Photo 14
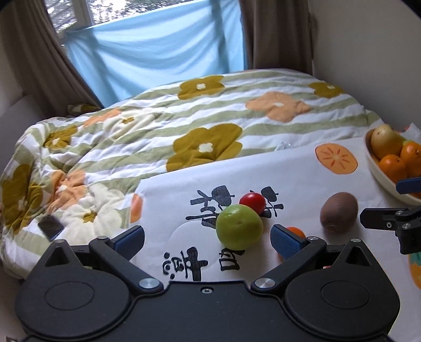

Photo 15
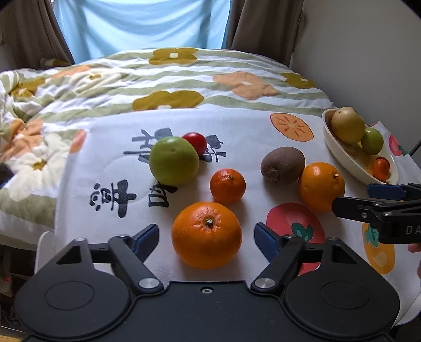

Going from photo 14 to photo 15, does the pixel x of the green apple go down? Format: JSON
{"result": "yes"}
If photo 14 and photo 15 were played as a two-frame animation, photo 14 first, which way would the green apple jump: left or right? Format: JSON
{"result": "left"}
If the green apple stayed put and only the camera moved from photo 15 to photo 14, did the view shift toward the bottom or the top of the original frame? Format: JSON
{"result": "the top"}
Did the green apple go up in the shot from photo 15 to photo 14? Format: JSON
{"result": "no"}
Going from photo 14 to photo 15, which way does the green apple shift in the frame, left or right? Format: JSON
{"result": "left"}
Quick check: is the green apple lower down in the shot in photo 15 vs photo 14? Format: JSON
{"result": "no"}
